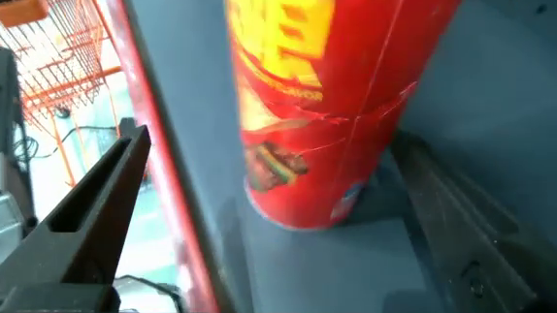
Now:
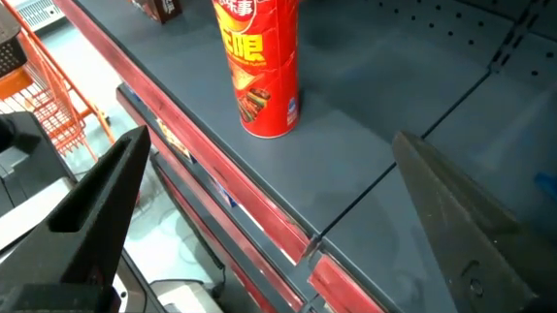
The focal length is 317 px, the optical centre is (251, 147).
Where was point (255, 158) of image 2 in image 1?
[246, 259]
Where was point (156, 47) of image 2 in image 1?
[170, 8]
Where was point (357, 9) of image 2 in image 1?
[507, 32]
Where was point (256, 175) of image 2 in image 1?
[234, 300]
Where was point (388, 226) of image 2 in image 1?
out of view
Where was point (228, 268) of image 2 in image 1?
hidden
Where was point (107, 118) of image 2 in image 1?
hidden
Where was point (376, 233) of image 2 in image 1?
out of view
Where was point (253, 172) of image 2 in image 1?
[231, 291]
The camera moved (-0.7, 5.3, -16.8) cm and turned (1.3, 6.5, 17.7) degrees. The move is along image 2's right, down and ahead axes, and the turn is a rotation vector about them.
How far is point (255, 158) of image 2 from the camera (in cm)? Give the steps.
In image 1: (246, 259)
Lens distortion: small
With the camera's turn undone = (246, 259) rotated by (-1.3, -6.5, -17.7) degrees = (246, 269)
Shift in y = 269 − 158 = 111 px
Pixels from centre = 269 − 147 = 122 px
Depth = (focal length × move down − pixels from centre × move ahead) ÷ shift = (317 × 5.3 − 122 × (-16.8)) ÷ 111 = (1680.1 − (-2049.6)) ÷ 111 = 3729.7 ÷ 111 = 33.6 cm
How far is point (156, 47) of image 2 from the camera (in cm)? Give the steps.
In image 1: (170, 8)
Lens distortion: small
With the camera's turn undone = (170, 8) rotated by (-1.3, -6.5, -17.7) degrees = (92, 48)
Shift in x = 92 − 156 = -64 px
Pixels from centre = 92 − 251 = -159 px
Depth = (focal length × move right − pixels from centre × move ahead) ÷ shift = (317 × (-0.7) − (-159) × (-16.8)) ÷ (-64) = (-221.9 − 2671.2) ÷ (-64) = -2893.1 ÷ (-64) = 45.2 cm
